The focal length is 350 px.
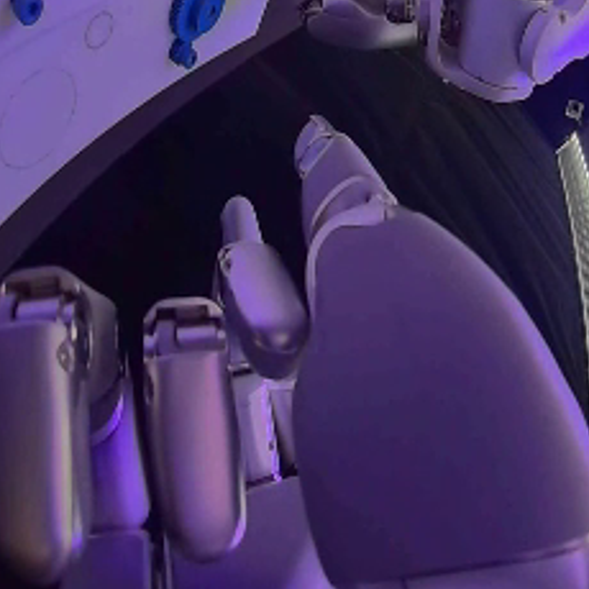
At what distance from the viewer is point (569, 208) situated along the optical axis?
175.3cm

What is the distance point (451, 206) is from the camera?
1.167m

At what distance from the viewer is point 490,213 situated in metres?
1.281

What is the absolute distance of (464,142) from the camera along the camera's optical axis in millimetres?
1404

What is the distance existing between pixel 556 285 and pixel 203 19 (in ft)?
5.678

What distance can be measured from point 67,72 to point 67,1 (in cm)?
4.6

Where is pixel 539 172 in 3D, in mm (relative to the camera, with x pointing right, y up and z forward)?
(1526, 607, 1755)

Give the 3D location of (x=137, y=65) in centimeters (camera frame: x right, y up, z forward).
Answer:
(-13.6, 15.0, 25.0)

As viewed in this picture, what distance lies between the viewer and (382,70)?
4.210 ft

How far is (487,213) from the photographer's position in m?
1.272

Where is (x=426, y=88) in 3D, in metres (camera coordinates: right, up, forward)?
(0.602, 0.773, 1.410)

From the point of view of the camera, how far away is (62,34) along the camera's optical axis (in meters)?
0.162

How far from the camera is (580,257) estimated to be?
1499 mm

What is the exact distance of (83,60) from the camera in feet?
0.631

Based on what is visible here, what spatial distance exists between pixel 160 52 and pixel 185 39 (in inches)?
0.98
